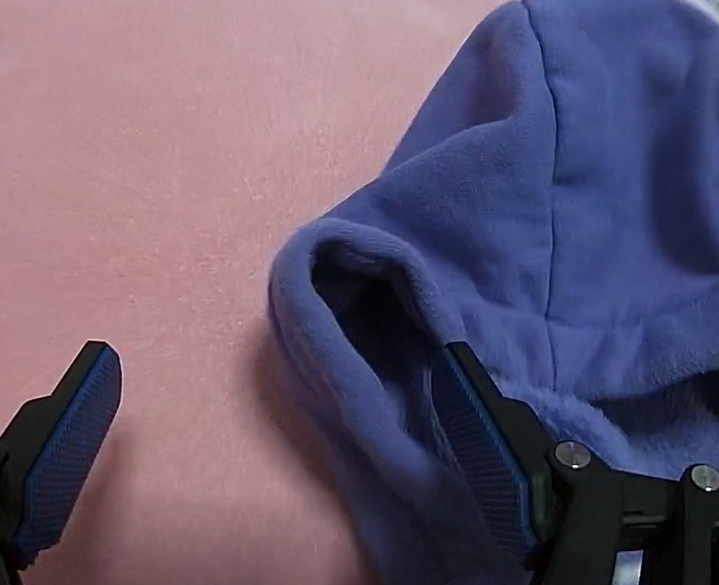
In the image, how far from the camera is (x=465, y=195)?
0.428 ft

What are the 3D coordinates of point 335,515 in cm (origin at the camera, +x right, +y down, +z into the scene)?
(-0.5, 6.0, 12.8)

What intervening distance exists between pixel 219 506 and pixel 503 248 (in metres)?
0.103

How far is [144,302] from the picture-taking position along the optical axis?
0.142 m

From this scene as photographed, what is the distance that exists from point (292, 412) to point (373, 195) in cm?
6.3

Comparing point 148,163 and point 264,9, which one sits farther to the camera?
point 264,9

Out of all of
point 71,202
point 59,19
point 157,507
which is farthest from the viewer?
point 59,19

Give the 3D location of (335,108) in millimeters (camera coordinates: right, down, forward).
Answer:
(-9, -72, 192)

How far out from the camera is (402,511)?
0.123 metres

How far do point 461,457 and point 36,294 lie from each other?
0.128 m

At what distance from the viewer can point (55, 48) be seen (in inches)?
7.07

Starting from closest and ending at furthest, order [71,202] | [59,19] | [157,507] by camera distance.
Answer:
[157,507], [71,202], [59,19]

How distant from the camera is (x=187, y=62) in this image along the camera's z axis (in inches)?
7.53

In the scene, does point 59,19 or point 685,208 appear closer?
point 685,208

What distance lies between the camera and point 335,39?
223mm

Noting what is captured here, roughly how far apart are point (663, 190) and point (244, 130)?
15.5 cm

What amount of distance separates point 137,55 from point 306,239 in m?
0.143

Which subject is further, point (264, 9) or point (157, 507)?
point (264, 9)

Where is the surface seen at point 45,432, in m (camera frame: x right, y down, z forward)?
(-0.051, 0.025, 0.071)

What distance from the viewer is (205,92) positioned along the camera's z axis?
0.183m

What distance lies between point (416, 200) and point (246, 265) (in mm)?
58

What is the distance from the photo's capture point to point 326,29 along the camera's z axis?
0.743 feet

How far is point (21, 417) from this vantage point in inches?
2.88
